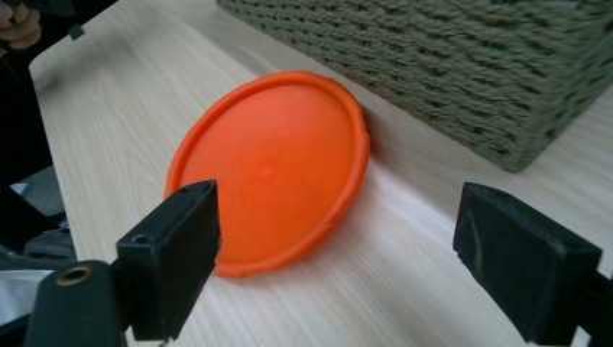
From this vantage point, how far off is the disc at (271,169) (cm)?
21.7 cm
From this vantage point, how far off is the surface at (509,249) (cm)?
7.4 cm
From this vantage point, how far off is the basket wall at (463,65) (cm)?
15.2 cm
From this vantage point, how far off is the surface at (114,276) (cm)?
6.1 cm
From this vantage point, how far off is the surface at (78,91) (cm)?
38.9 cm
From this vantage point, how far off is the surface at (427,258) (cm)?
16.3 cm
